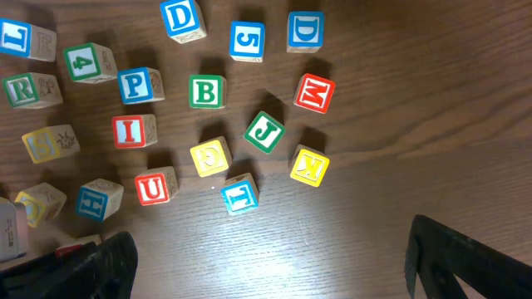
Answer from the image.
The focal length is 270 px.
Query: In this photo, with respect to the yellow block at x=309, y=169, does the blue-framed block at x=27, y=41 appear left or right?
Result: left
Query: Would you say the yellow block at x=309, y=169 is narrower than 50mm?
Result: yes
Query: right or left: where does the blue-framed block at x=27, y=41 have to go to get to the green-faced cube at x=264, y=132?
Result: right
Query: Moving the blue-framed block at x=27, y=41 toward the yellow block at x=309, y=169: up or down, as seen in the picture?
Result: down
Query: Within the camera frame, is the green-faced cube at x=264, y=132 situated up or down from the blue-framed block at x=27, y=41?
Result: down
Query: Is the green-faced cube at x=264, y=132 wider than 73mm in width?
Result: no
